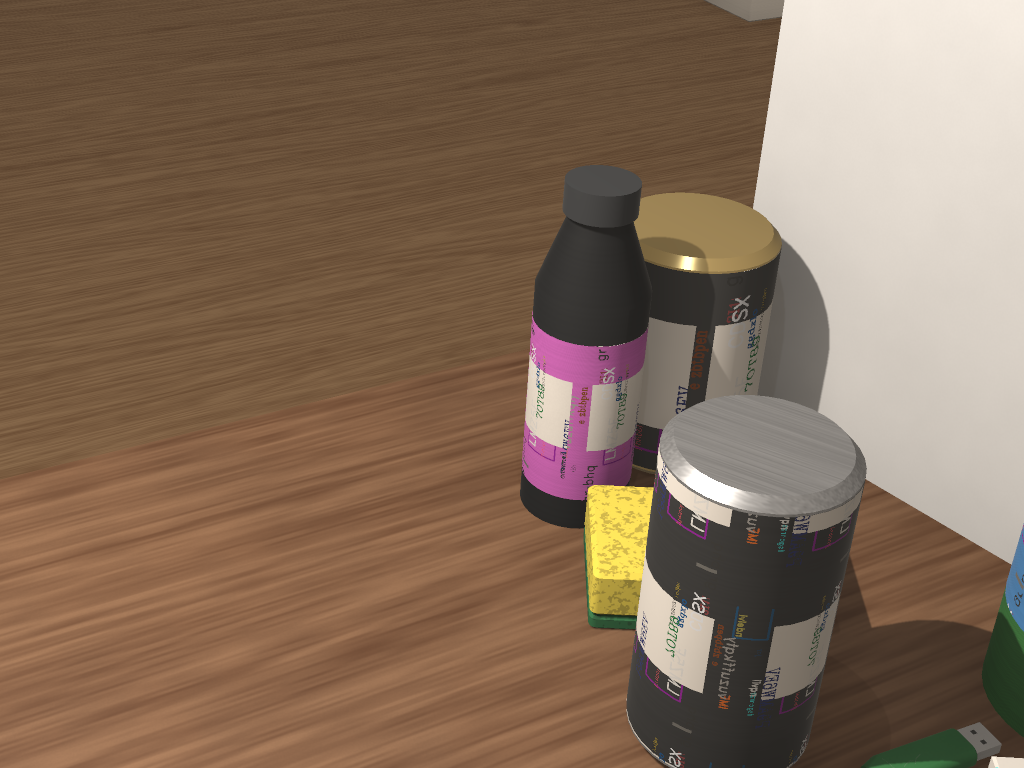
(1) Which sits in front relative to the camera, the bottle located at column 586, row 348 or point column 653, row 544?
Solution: point column 653, row 544
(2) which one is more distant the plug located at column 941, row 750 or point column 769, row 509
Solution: the plug located at column 941, row 750
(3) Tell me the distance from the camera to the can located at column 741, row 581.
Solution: 463 millimeters
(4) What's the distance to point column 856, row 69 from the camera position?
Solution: 613 millimeters
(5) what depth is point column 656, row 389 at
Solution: 645 millimeters
